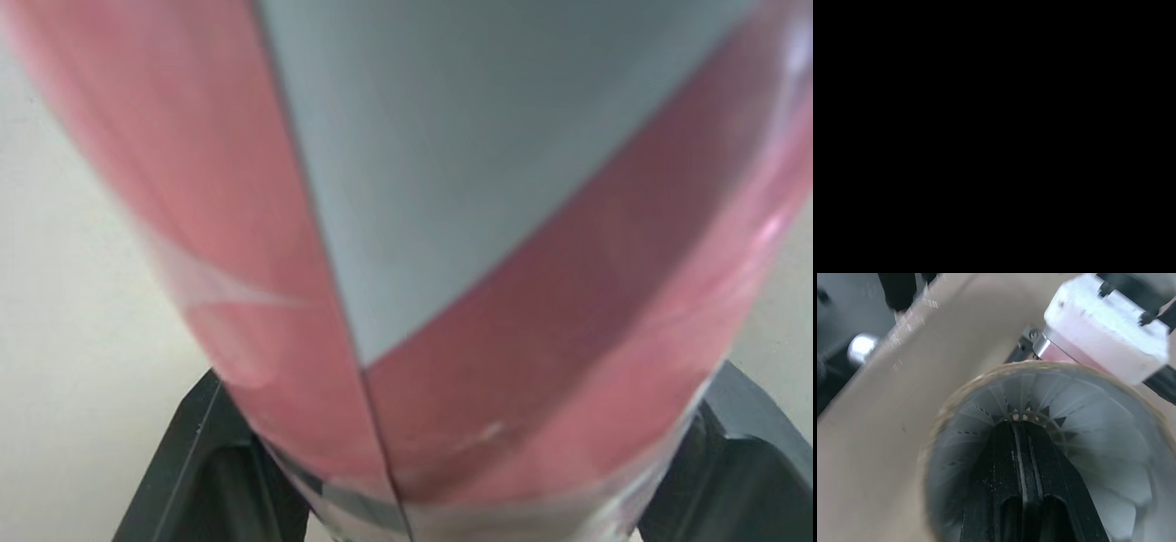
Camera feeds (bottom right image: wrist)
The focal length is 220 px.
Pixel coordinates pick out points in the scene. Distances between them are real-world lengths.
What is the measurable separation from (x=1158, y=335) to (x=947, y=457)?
91 mm

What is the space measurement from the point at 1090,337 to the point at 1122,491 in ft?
0.190

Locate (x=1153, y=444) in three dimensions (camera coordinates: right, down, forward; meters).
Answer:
(0.048, 0.011, 0.067)

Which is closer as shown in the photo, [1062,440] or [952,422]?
[952,422]

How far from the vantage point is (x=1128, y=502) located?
7.8 centimetres

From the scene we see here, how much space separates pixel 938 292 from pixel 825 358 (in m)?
0.176

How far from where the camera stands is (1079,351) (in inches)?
3.44

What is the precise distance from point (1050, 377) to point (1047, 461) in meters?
0.028

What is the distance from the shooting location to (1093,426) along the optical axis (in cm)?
8.6

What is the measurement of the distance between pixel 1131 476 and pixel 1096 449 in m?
0.016

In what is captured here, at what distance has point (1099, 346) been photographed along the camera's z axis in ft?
0.265

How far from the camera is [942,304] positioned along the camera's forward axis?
27.7 cm

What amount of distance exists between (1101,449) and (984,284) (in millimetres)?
277

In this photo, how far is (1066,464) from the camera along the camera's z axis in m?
0.066

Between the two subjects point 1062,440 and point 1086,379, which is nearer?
point 1086,379

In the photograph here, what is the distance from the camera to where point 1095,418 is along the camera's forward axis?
0.082 m

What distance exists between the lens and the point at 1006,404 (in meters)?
0.091

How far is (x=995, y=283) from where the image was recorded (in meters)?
0.291

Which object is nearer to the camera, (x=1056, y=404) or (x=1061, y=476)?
(x=1061, y=476)

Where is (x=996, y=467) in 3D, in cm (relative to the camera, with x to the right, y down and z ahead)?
(0.0, 1.7, 6.3)

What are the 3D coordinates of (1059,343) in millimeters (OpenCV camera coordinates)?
(26, -26, 91)
